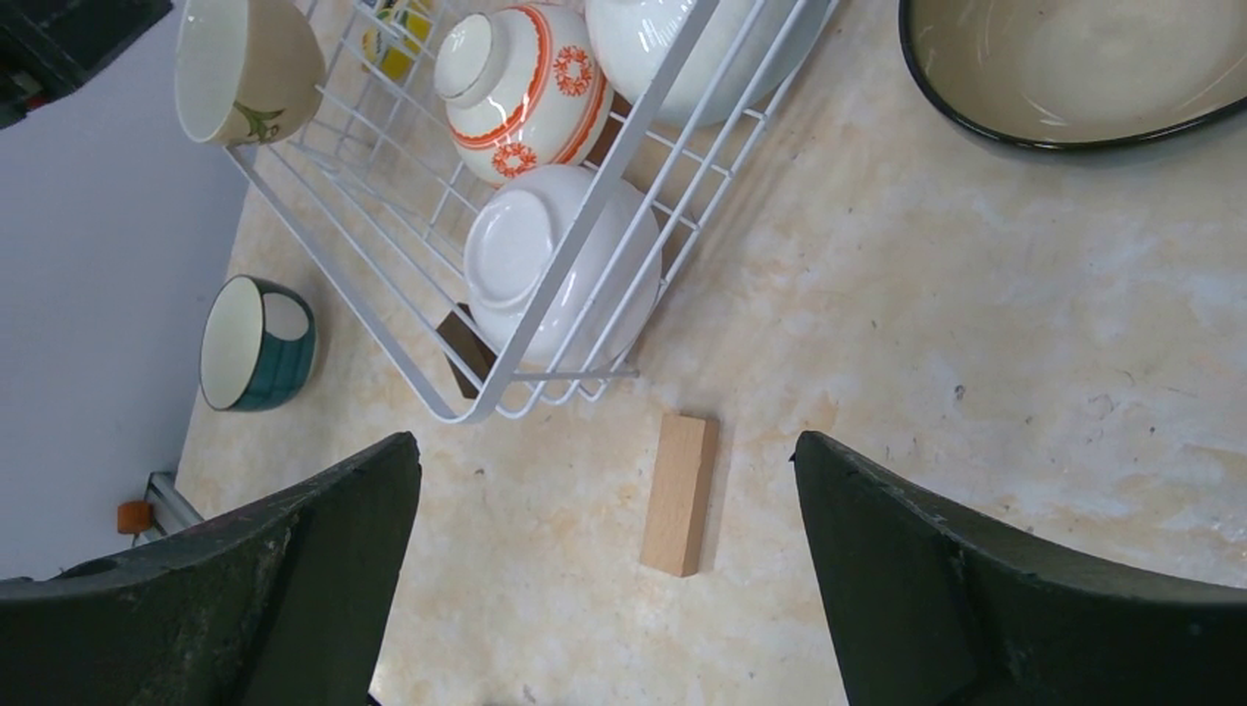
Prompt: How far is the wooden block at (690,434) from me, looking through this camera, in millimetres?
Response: 305 mm, roughly.

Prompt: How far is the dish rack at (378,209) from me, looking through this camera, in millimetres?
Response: 525 mm, roughly.

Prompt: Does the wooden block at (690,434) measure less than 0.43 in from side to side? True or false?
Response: False

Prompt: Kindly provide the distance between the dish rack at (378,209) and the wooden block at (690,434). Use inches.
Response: It comes to 14.1 in.

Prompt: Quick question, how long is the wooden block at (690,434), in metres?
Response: Around 0.074 m, longest side.

